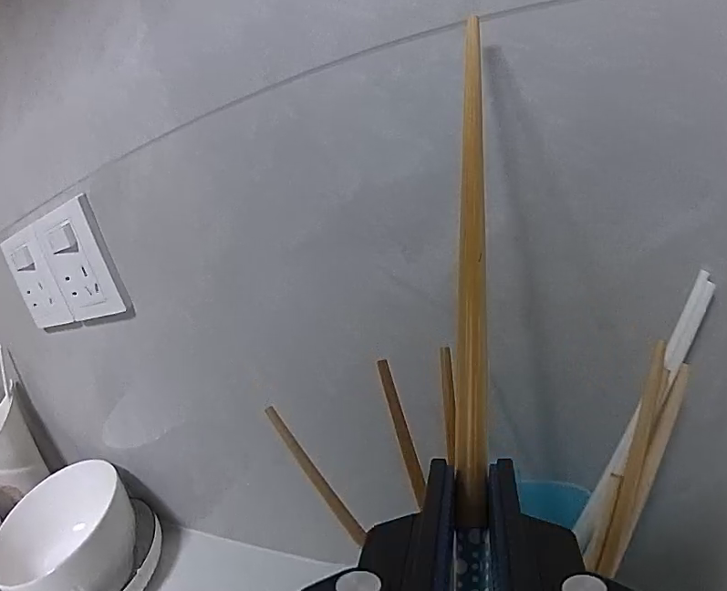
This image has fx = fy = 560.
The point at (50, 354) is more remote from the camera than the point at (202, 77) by 22.7 centimetres.
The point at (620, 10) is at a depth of 15.8 centimetres.
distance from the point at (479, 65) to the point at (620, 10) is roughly 5.3 centimetres
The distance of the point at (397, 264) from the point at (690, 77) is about 14.5 centimetres.
